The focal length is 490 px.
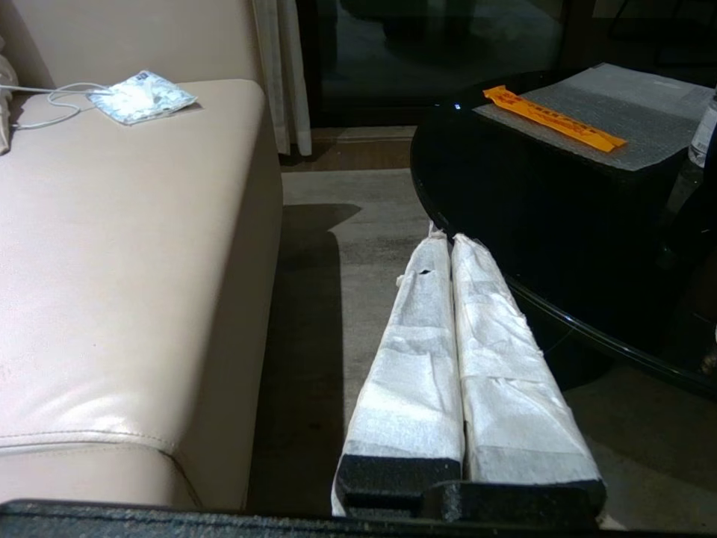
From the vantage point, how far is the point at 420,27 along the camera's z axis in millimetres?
1598

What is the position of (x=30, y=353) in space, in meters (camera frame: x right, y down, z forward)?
(-0.285, 0.074, 0.445)

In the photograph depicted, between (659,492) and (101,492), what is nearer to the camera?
(101,492)

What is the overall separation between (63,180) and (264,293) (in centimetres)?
30.7

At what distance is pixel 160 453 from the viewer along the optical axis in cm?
38.0

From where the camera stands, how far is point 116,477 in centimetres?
35.8

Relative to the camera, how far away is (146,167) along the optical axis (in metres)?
0.686

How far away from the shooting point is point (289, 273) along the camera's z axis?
3.895 ft

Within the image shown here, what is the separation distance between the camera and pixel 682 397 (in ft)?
2.808

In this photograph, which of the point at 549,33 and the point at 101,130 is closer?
the point at 101,130

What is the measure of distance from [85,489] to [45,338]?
0.547 feet

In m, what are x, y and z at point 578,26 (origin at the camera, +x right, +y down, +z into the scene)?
(0.758, -0.836, 1.607)

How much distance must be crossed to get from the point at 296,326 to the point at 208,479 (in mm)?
609

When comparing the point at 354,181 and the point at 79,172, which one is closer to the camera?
the point at 79,172

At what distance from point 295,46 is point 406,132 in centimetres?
52.6

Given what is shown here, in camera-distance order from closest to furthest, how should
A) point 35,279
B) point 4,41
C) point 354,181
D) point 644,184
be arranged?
point 35,279, point 644,184, point 4,41, point 354,181

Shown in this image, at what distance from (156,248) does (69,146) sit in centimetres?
31.2

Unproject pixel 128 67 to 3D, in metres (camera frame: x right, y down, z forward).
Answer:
(-0.424, -0.374, 0.940)

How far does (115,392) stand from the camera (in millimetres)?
411

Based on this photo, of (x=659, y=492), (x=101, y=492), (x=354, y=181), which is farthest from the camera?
(x=354, y=181)

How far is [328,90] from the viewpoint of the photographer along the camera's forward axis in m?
1.735

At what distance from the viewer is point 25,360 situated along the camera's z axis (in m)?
0.440

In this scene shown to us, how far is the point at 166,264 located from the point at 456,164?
406 mm
